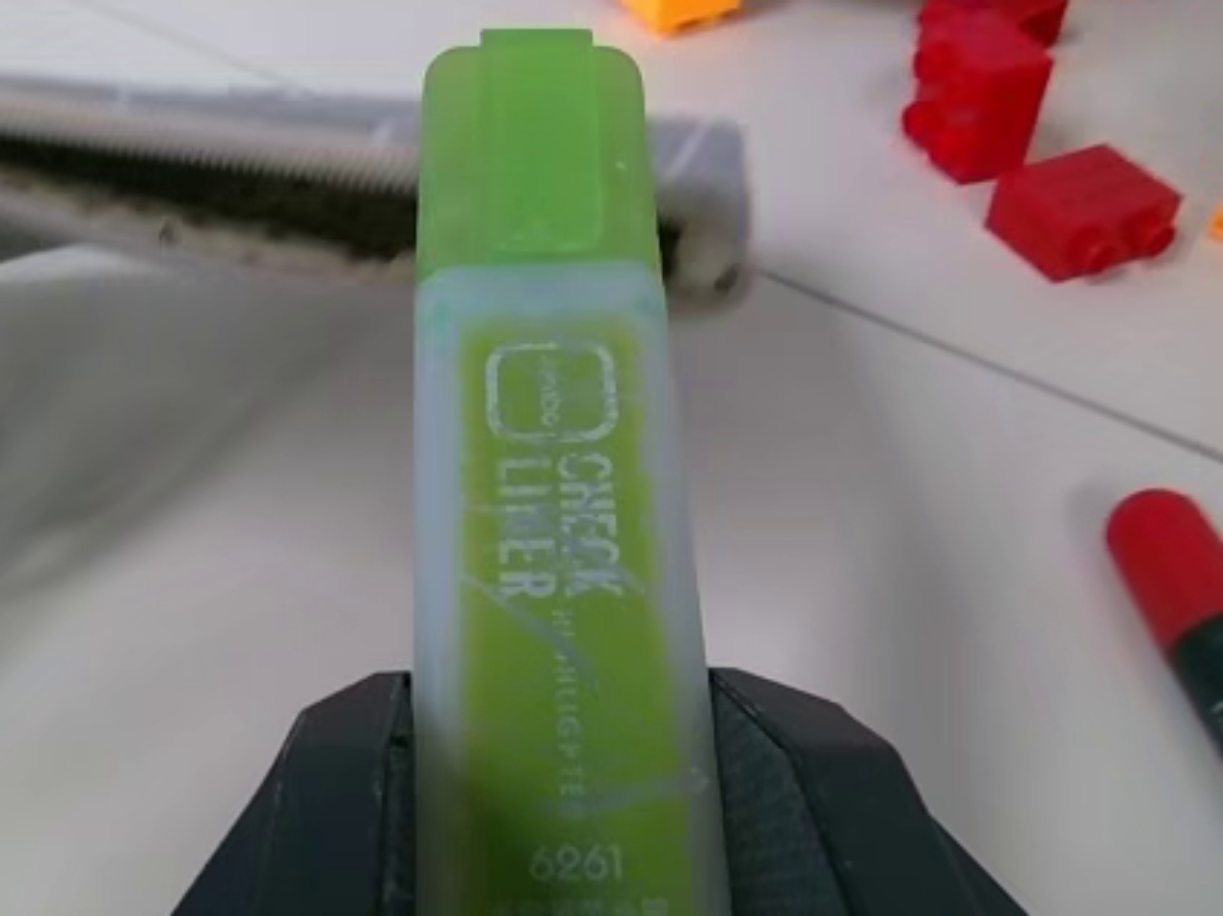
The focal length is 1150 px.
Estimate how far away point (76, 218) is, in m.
0.185
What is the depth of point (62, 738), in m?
0.209
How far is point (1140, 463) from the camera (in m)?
0.233
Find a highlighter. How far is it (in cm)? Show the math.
Position in the image: (553, 582)
Edges: (419, 581), (696, 578)
Span in the image = sqrt((696 - 419)^2 + (581 - 578)^2) = 277 px
Real span: about 2.2 cm
Depth = focal length * real span / span in the image = 1150 * 2.2 / 277 = 9.1 cm
